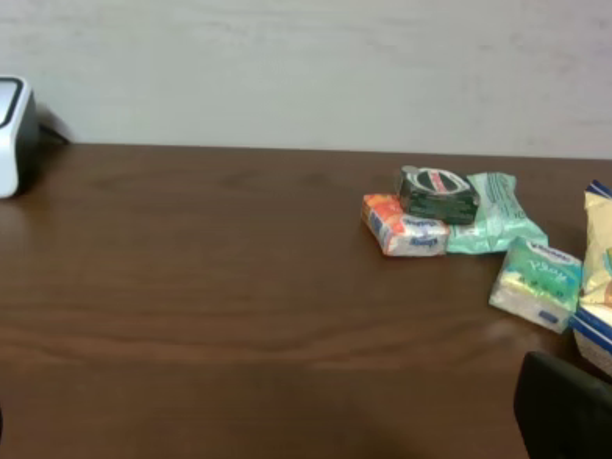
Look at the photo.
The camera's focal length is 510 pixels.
Quick one: how much further out is the point at 384,78 than the point at 595,228?
A) 1.7 inches
B) 7.5 inches
C) 0.8 inches
D) 3.6 inches
-> B
By what amount is the point at 58,239 deeper than the point at 386,373?
A) 2.1 inches
B) 3.2 inches
-> B
Which has the lower depth value, the point at 395,81 or the point at 494,305?
A) the point at 395,81
B) the point at 494,305
-> B
From this vantage point, how far off is the point at 592,2?
A) 10.5 inches
B) 22.9 inches
-> B
